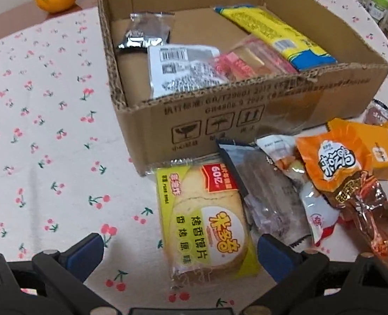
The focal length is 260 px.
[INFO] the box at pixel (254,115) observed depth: 7.2in
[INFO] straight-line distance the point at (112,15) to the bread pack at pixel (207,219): 11.6in
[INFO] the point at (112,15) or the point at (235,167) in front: The point at (235,167)
